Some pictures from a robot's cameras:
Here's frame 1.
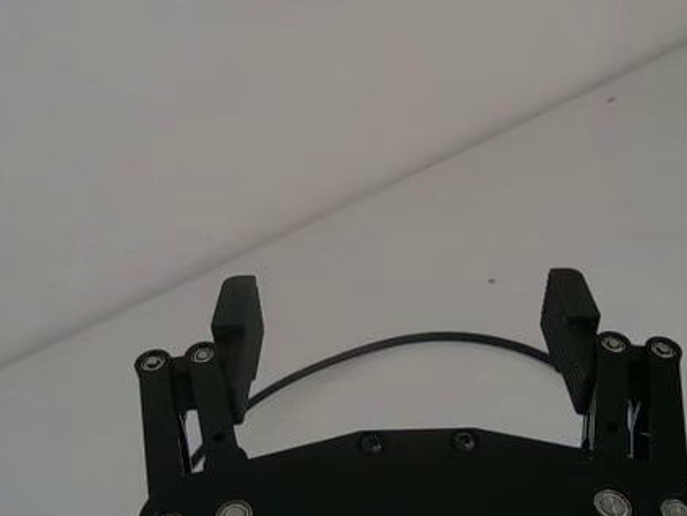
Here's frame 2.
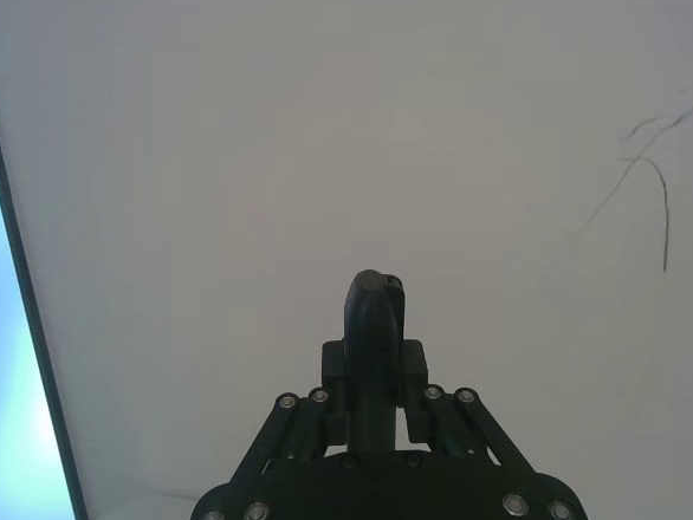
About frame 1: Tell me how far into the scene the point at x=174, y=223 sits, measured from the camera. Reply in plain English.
Depth: 44.6 cm.
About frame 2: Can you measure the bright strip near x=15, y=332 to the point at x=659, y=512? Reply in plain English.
That's roughly 74.4 cm.
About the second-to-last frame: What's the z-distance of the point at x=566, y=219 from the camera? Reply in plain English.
That's 45.6 cm.
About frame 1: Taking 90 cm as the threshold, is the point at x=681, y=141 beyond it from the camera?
No.
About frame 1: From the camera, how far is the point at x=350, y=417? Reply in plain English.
The depth is 33.2 cm.
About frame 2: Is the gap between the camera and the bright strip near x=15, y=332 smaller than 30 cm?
No.
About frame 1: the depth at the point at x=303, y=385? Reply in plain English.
36.0 cm, roughly.
